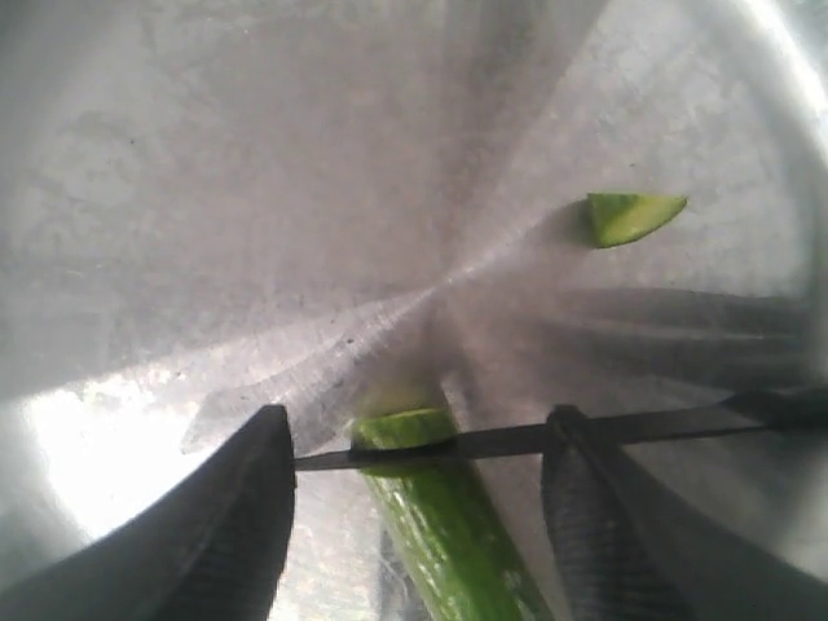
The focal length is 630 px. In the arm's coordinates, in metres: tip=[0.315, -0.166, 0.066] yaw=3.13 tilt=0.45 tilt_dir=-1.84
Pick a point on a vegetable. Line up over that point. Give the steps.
Vegetable: at (435, 518)
Where the gripper would land: (403, 426)
Offset right in the picture ≈ 0.006 m
Offset up in the picture ≈ -0.020 m
Picture right, in the arm's axes = (cos(yaw), sin(yaw)) = (cos(3.13), sin(3.13)) = (-1.000, 0.012)
Picture up, in the arm's axes = (-sin(yaw), cos(yaw)) = (-0.012, -1.000)
Move = offset right × picture right + offset up × picture up = 0.006 × (-1.000, 0.012) + (-0.020) × (-0.012, -1.000) = (-0.006, 0.020) m
New position = tip + move = (0.315, -0.166) + (-0.006, 0.020) = (0.309, -0.146) m
Distance to move = √((-0.006)² + 0.020²) = 0.021 m
Lined up to begin with (within 0.02 m)? 0.021 ≥ 0.02, so no
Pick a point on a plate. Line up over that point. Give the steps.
Plate: at (259, 196)
Where the gripper would land: (403, 426)
Offset right in the picture ≈ -0.036 m
Offset up in the picture ≈ 0.057 m
Picture right, in the arm's axes = (cos(yaw), sin(yaw)) = (cos(3.13), sin(3.13)) = (-1.000, 0.012)
Picture up, in the arm's axes = (-sin(yaw), cos(yaw)) = (-0.012, -1.000)
Move = offset right × picture right + offset up × picture up = -0.036 × (-1.000, 0.012) + 0.057 × (-0.012, -1.000) = (0.035, -0.057) m
New position = tip + move = (0.315, -0.166) + (0.035, -0.057) = (0.350, -0.223) m
Distance to move = √(0.035² + (-0.057)²) = 0.067 m
Lined up to begin with (within 0.02 m)? 0.067 ≥ 0.02, so no
